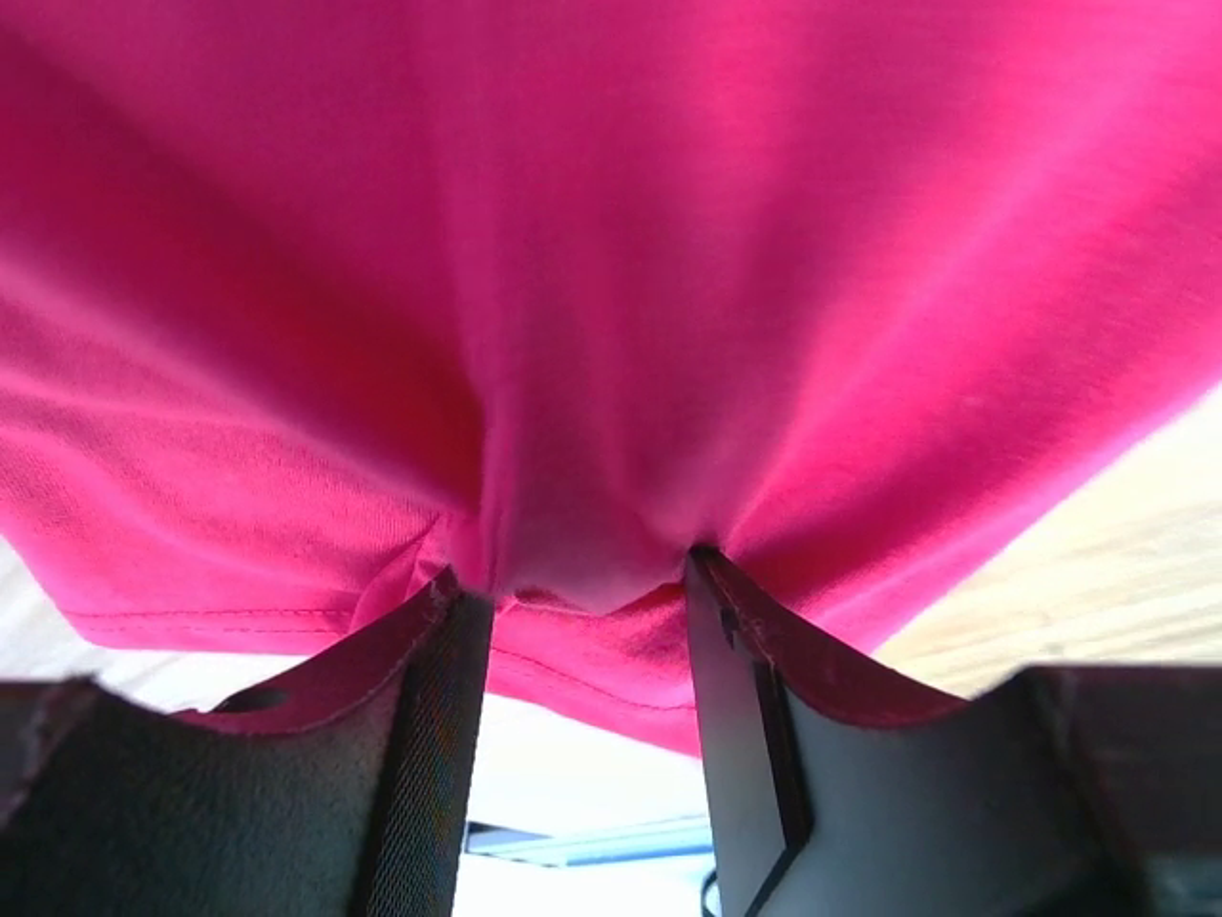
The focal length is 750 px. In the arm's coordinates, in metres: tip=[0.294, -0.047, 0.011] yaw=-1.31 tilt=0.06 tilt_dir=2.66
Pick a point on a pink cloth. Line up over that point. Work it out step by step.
Pink cloth: at (541, 295)
Spot straight below the gripper: (596, 554)
Offset right in the picture ≈ -0.006 m
Offset up in the picture ≈ 0.065 m
Picture right, in the arm's axes = (cos(yaw), sin(yaw)) = (cos(-1.31), sin(-1.31)) = (0.258, -0.966)
Picture up, in the arm's axes = (-sin(yaw), cos(yaw)) = (0.966, 0.258)
Move = offset right * picture right + offset up * picture up = -0.006 * (0.258, -0.966) + 0.065 * (0.966, 0.258) = (0.061, 0.023) m
Goal = tip + move = (0.294, -0.047) + (0.061, 0.023) = (0.355, -0.024) m
Length of the move = sqrt(0.061^2 + 0.023^2) = 0.065 m
Lined up already (within 0.02 m)? 0.065 >= 0.02, so no
